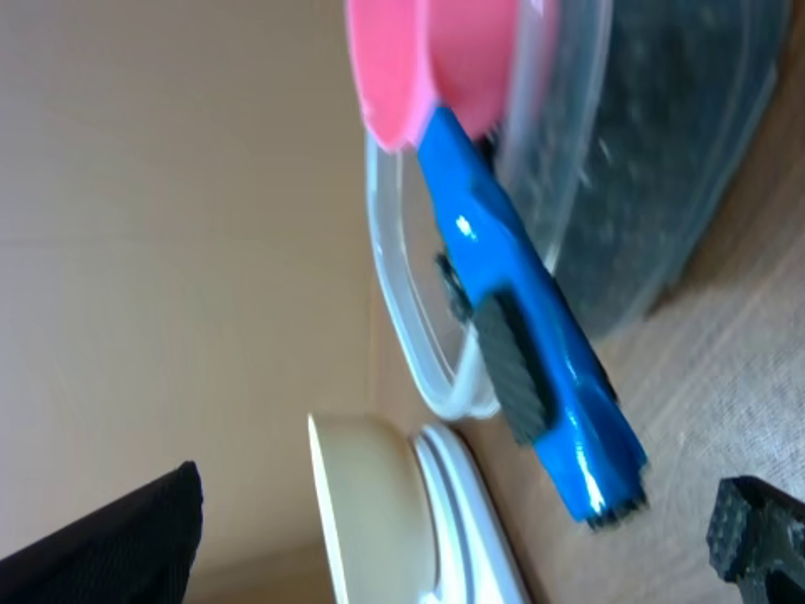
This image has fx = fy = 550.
- Before grasping the blue handle, what lateral and vertical alignment move is needed?
- right 1 inch, up 1 inch
- I'm teleoperating. How do I nudge the gripper in its own frame to get to the pink scoop?
- left 0 inches, up 3 inches, forward 2 inches
